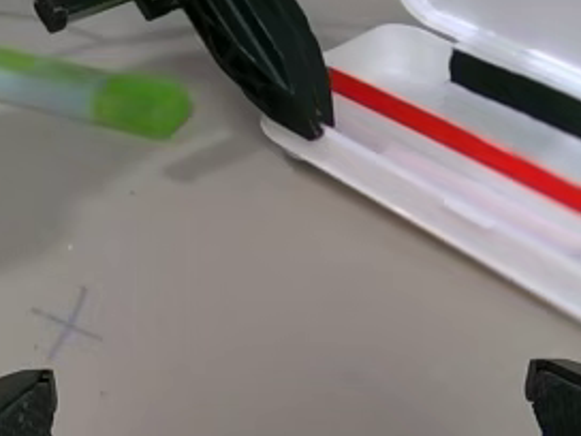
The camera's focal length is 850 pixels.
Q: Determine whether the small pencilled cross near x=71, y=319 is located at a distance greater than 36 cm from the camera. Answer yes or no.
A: no
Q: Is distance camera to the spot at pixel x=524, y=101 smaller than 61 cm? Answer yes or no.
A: yes
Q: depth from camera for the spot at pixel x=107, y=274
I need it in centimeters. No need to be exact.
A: 27 cm
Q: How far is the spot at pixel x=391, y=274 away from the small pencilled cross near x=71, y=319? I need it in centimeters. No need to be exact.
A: 10 cm
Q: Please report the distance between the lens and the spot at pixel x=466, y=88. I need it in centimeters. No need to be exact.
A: 36 cm
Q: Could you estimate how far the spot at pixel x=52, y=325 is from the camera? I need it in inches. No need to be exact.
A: 10 in
